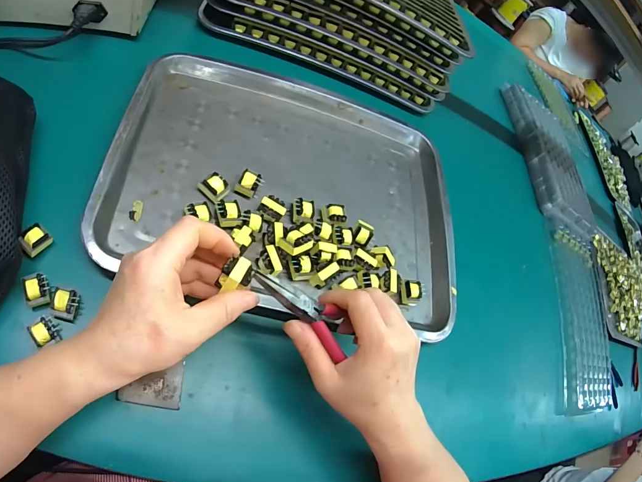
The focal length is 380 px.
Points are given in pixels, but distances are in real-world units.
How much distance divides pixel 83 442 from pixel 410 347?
0.816 ft

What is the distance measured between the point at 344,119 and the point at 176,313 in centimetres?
35.4

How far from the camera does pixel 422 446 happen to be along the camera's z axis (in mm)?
260

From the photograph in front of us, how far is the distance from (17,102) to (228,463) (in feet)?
1.23

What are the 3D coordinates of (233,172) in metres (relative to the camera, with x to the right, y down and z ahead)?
(-0.086, -0.069, 0.368)

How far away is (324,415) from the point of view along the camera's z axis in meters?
0.31

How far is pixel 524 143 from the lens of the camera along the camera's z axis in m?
0.71

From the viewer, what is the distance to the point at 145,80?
1.125 ft

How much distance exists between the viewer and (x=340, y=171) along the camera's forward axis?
0.44m

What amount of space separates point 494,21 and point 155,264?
9.695 feet

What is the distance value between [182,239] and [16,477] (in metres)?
0.45

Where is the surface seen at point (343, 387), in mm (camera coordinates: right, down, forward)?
(19, 98, 245)

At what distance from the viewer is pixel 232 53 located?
1.494ft

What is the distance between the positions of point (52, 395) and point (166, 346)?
0.07m

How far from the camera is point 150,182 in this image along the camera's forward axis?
1.059 ft

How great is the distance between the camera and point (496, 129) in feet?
2.27

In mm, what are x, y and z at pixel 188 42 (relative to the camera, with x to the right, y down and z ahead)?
(-163, -268, 435)

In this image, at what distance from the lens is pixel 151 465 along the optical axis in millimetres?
229
